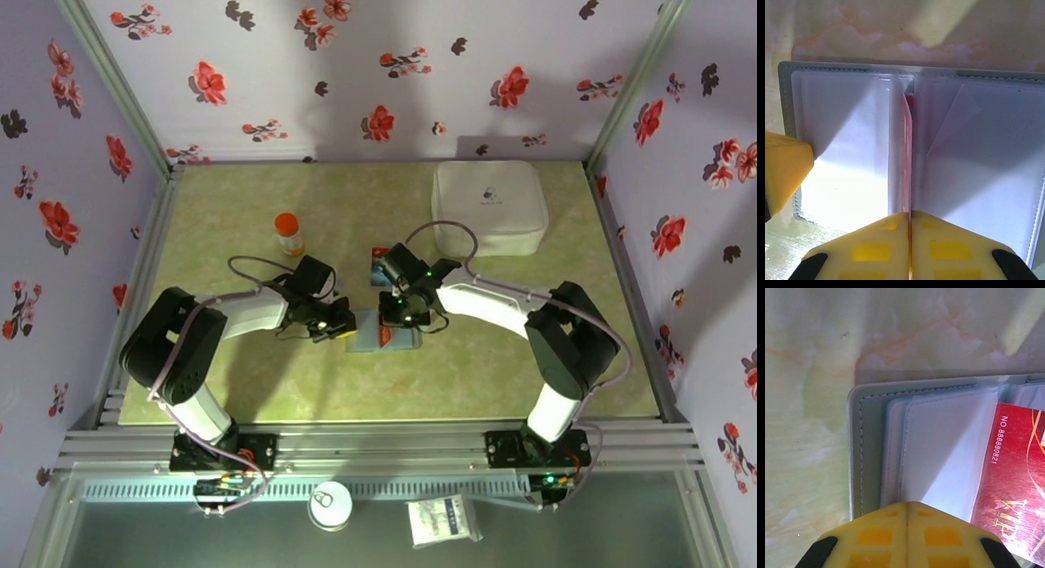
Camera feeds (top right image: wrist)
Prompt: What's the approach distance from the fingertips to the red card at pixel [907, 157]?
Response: 3.7 centimetres or so.

